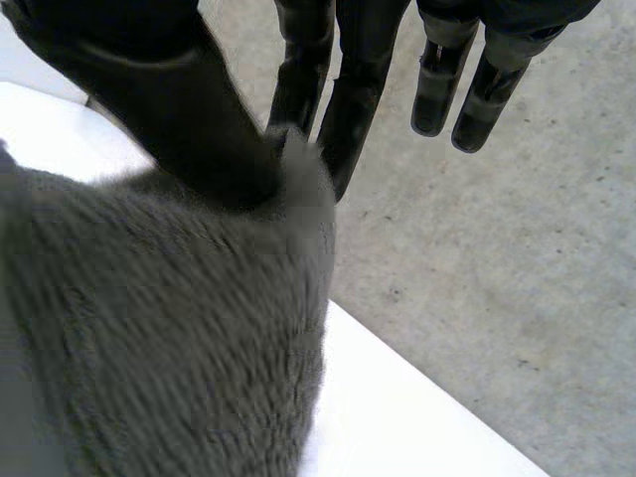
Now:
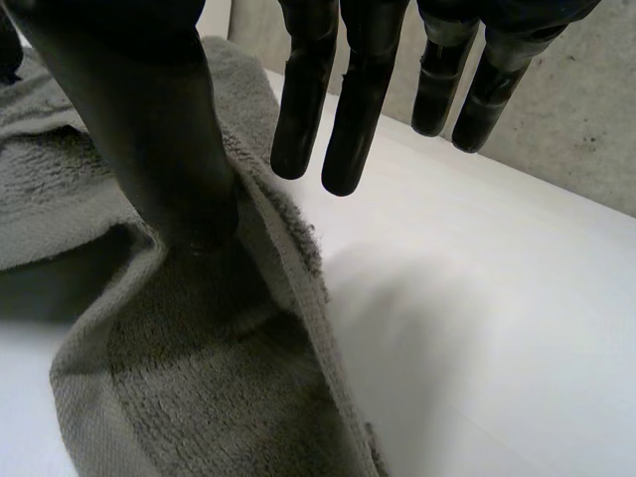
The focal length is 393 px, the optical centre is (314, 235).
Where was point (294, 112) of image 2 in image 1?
moved
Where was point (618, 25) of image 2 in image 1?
[423, 203]
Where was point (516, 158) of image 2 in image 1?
[335, 291]
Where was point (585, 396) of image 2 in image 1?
out of view
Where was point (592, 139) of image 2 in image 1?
[396, 292]
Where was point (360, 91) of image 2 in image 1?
moved
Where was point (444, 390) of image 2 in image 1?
out of view
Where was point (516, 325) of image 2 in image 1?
out of view
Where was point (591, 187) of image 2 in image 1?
[390, 334]
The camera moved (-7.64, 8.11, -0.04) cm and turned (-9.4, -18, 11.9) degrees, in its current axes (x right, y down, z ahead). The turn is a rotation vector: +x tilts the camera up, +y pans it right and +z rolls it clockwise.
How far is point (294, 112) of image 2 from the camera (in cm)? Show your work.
Match in image 1: it moved, so can't triangulate
Depth by eye ≈ 15.0 cm
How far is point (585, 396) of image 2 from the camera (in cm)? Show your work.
Match in image 1: out of view, so can't triangulate
Depth by eye ≈ 25.4 cm
